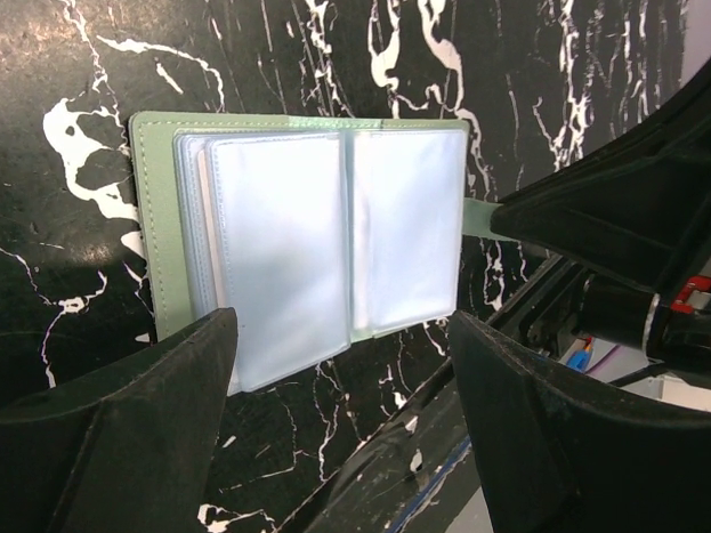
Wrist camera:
Tell me the distance from the viewpoint to the spot at pixel (387, 199). 19.9 cm
I need to know: is the spot at pixel (520, 404) nearer the camera than the spot at pixel (81, 215) is? yes
Please report the distance between the lens and the spot at pixel (644, 421). 5.9 cm
Distance of the spot at pixel (382, 53) from the lens? 20.0 cm
